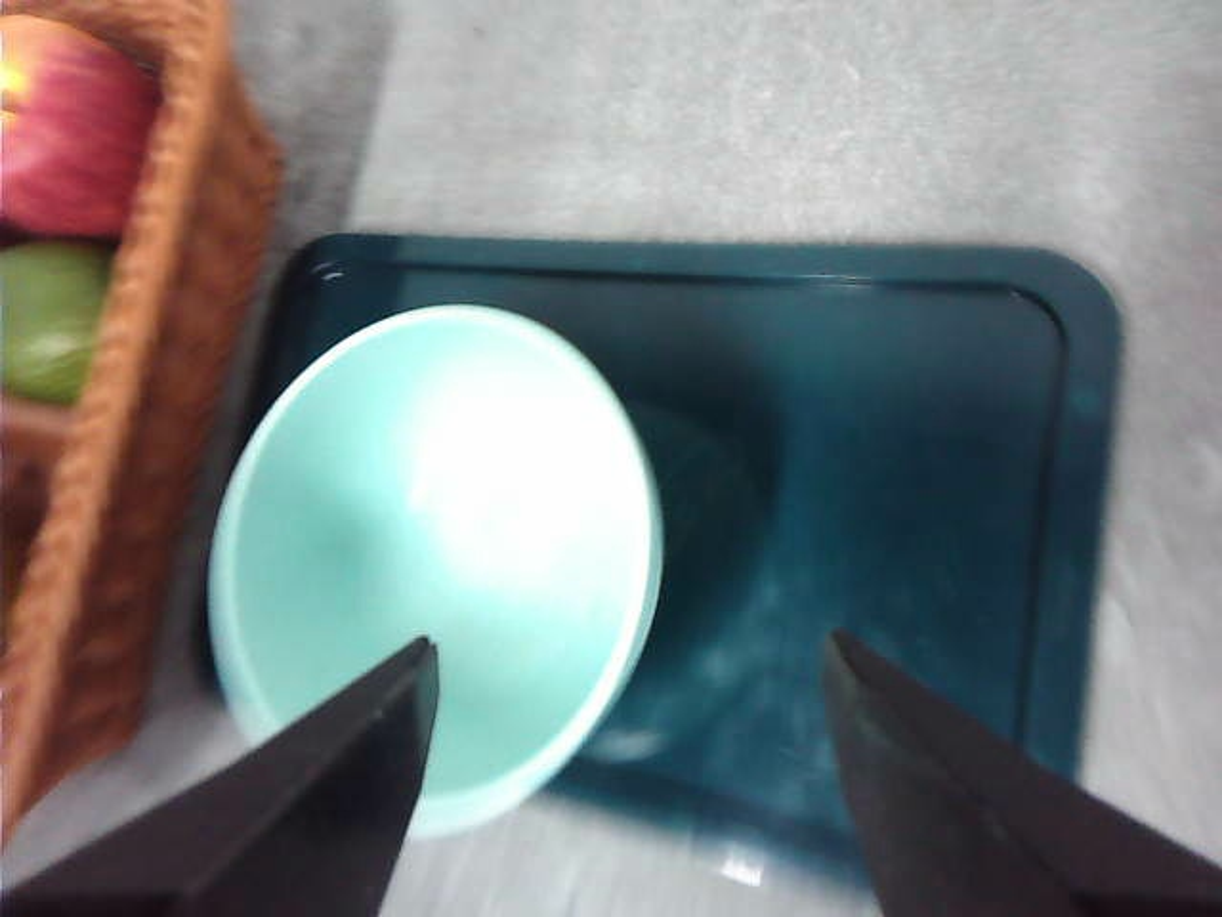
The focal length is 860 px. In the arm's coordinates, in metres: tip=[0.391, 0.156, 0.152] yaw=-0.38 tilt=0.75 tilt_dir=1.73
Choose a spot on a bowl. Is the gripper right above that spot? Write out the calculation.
Bowl: pixel (442, 554)
Where the gripper would land: (813, 674)
Offset right in the picture ~ -0.110 m
Offset up in the picture ~ 0.033 m
Picture right, in the arm's axes = (cos(yaw), sin(yaw)) = (cos(-0.38), sin(-0.38)) = (0.929, -0.371)
Picture up, in the arm's axes = (-sin(yaw), cos(yaw)) = (0.371, 0.929)
Move = offset right * picture right + offset up * picture up = -0.110 * (0.929, -0.371) + 0.033 * (0.371, 0.929) = (-0.090, 0.071) m
Goal = tip + move = (0.391, 0.156) + (-0.090, 0.071) = (0.301, 0.227) m
Distance to move = sqrt((-0.090)**2 + 0.071**2) = 0.115 m
Lined up (within 0.02 m)? 0.115 >= 0.02, so no
